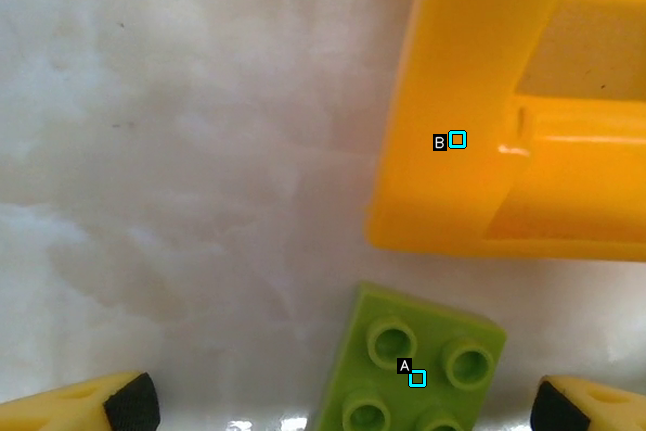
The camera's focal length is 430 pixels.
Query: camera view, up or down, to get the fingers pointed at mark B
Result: up
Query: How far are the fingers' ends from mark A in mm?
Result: 18 mm
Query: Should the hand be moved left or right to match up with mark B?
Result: right
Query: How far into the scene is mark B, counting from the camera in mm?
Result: 44 mm
